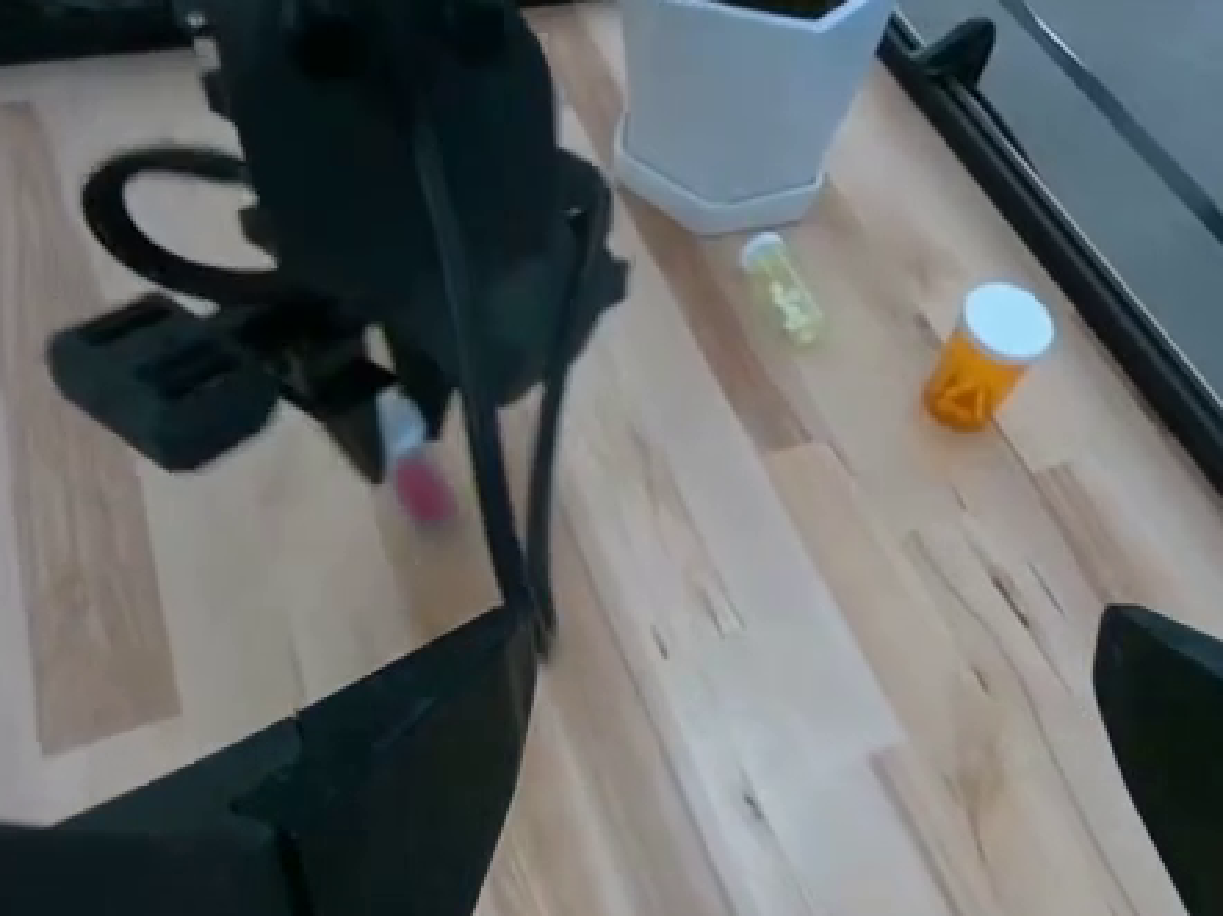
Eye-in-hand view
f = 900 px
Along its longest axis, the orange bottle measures 3.0 inches.
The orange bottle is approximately 1.4 inches in width.
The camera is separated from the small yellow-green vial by 19.1 inches.
